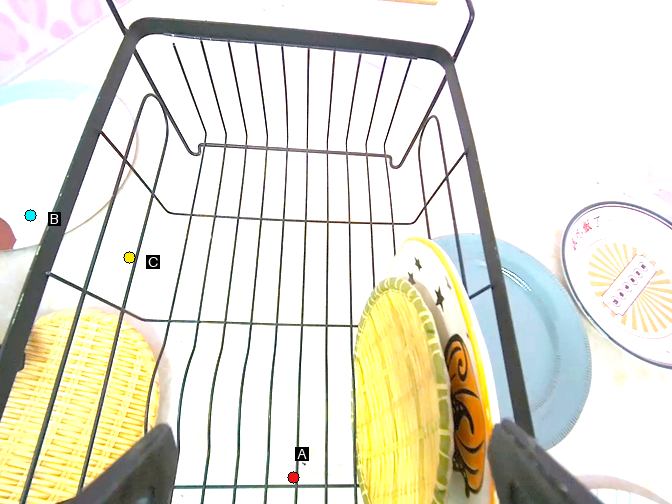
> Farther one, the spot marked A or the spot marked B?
The spot marked B
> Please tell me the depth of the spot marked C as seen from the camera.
37.0 centimetres
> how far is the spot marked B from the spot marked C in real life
13.5 centimetres
